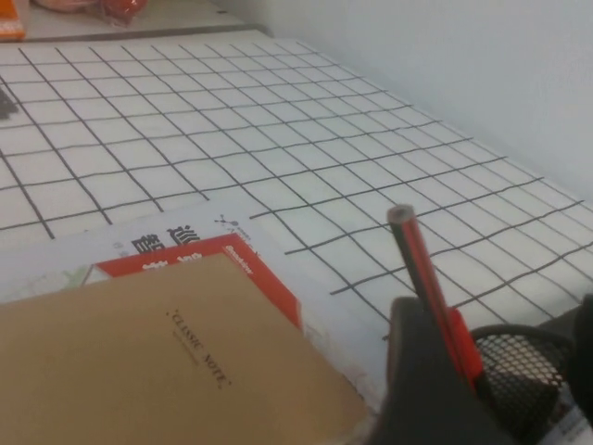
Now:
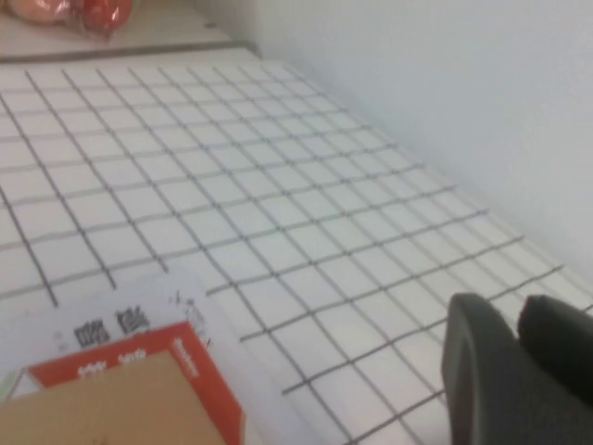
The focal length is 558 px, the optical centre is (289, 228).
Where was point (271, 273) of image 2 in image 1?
[306, 204]
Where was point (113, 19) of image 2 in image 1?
[133, 3]
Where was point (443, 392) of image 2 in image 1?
[480, 296]
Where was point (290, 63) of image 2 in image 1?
[303, 40]
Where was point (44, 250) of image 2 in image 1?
[94, 184]
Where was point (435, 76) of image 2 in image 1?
[448, 32]
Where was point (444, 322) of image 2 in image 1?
[474, 243]
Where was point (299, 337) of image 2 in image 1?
[339, 253]
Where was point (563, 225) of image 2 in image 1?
[582, 160]
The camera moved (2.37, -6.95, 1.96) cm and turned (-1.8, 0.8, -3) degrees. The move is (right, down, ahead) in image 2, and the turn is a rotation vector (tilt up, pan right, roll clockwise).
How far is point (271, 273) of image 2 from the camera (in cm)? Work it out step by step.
Match in image 1: (306, 204)
Lens distortion: small
Corrected for the turn = (306, 204) rotated by (1.8, -0.8, 3) degrees = (300, 187)
Disparity in y = 187 - 273 = -86 px
Pixels from centre = 187 - 228 = -41 px
Depth = (focal length × move down - pixels from centre × move ahead) / disparity = (558 × (-6.95) - (-41) × 1.96) / (-86) = (-3878.1 - (-80.36)) / (-86) = -3797.74 / (-86) = 44.2 cm
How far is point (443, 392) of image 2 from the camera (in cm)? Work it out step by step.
Match in image 1: (480, 296)
Lens distortion: small
Corrected for the turn = (480, 296) rotated by (1.8, -0.8, 3) degrees = (467, 288)
Disparity in y = 288 - 392 = -104 px
Pixels from centre = 288 - 228 = 60 px
Depth = (focal length × move down - pixels from centre × move ahead) / disparity = (558 × (-6.95) - 60 × 1.96) / (-104) = (-3878.1 - 117.6) / (-104) = -3995.7 / (-104) = 38.4 cm
